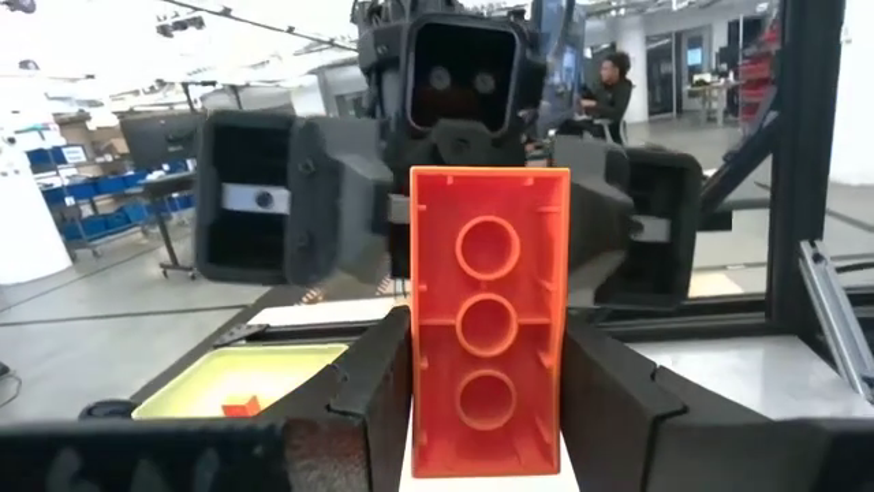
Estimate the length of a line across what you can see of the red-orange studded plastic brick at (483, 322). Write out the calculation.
True size ~ 3.2 cm
Endpoints: (413, 322), (563, 322)
Size in the image = 563 - 413 = 150 px
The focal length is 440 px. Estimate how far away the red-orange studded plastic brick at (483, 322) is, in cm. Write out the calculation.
Depth = focal length * true size / size in the image = 440 * 3.2 / 150 = 9.4 cm
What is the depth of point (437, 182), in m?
0.094
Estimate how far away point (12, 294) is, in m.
4.577
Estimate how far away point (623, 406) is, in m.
0.067
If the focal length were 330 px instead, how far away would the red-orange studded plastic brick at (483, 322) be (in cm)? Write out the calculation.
Depth = focal length * true size / size in the image = 330 * 3.2 / 150 = 7.0 cm
